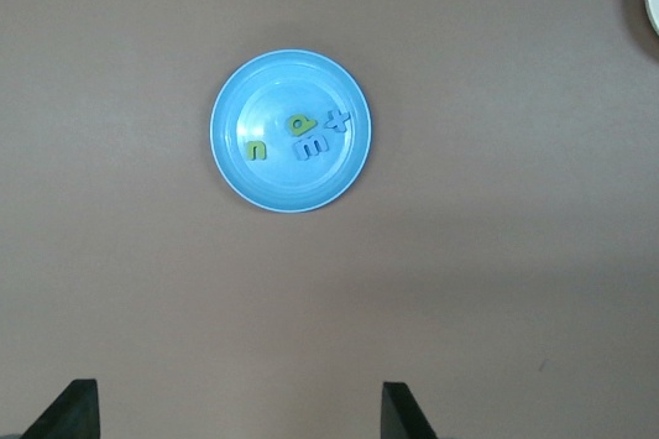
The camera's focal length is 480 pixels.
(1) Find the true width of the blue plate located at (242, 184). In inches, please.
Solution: 7.8 inches
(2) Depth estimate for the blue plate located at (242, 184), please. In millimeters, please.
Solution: 608 millimeters
